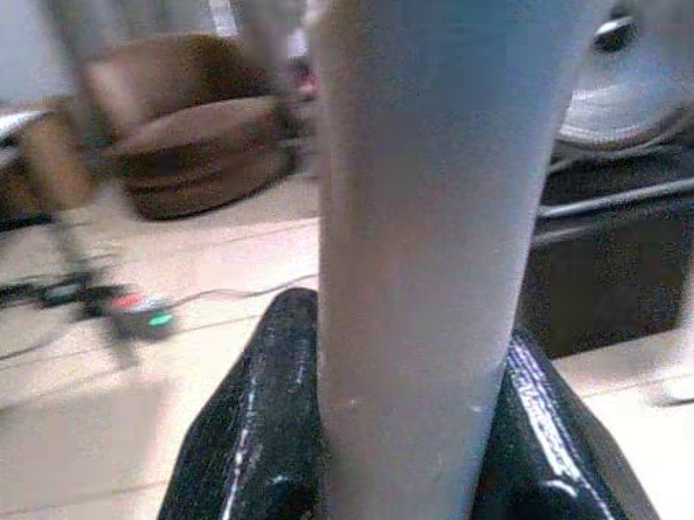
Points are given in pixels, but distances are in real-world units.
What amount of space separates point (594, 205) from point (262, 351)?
1039mm

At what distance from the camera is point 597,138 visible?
3.243ft

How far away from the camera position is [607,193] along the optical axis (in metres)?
1.014

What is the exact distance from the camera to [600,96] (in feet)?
3.205

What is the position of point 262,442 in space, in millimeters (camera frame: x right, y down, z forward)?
(-9, 19, 58)

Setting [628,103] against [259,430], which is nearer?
[259,430]

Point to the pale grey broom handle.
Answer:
[420, 182]

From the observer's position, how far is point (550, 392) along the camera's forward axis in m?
0.067

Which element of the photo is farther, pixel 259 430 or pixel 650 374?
pixel 650 374

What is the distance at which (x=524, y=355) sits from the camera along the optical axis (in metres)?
0.072

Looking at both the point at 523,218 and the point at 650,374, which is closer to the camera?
the point at 523,218

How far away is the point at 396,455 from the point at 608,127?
1.060 m

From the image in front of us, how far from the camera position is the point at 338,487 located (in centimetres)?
6.6

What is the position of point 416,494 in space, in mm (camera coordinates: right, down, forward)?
(8, 27, 63)

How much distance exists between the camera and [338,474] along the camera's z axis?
65mm

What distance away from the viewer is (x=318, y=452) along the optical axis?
2.42 inches
